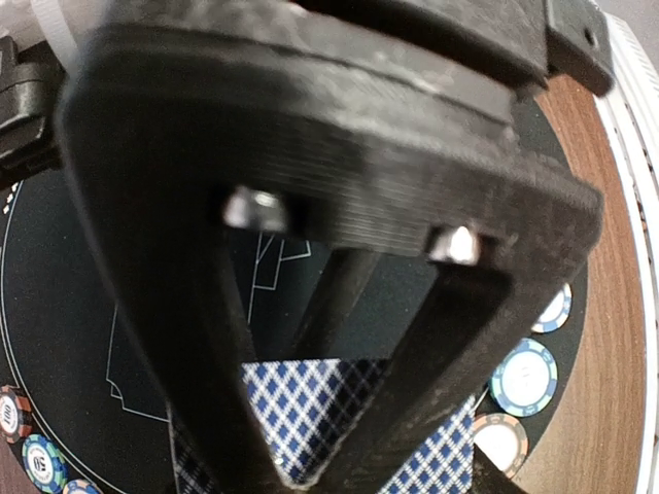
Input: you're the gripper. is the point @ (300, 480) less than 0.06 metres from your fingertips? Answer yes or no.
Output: yes
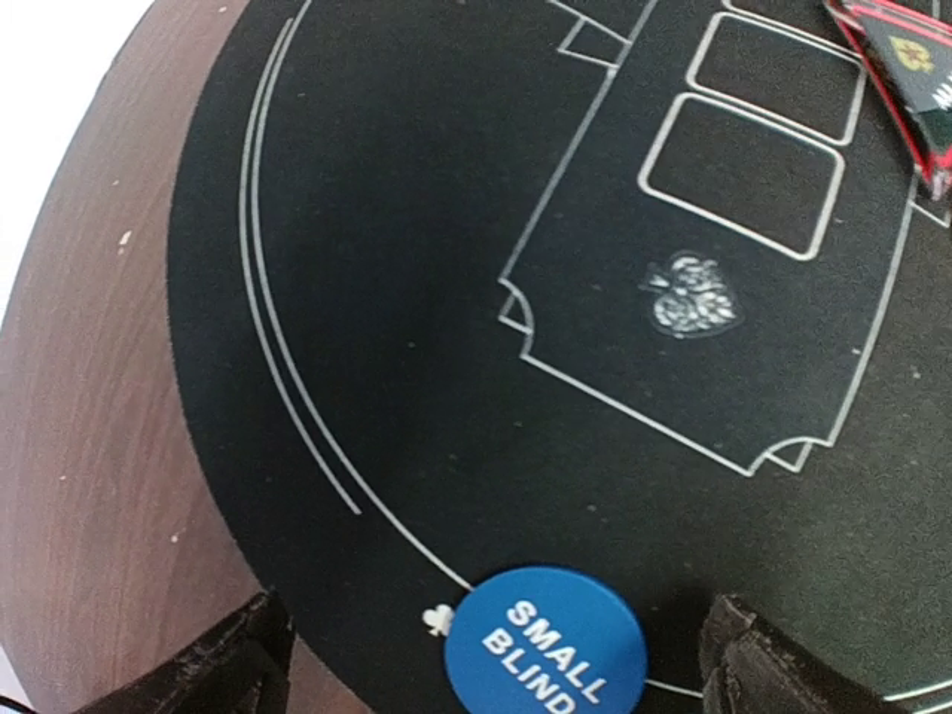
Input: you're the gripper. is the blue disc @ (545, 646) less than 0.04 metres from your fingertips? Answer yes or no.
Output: yes
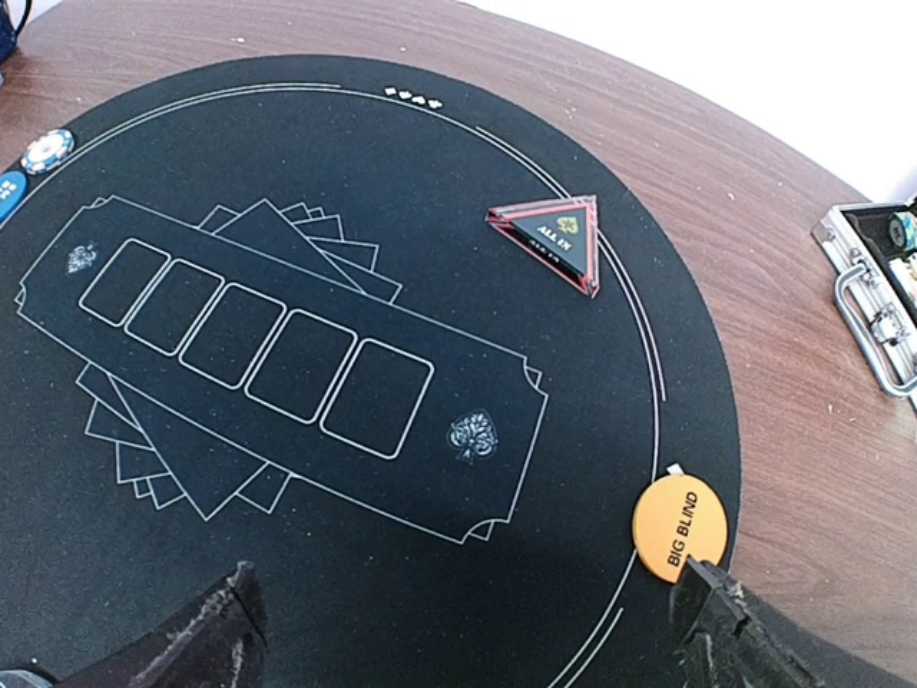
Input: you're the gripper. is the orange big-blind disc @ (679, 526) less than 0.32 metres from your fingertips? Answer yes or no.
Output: yes
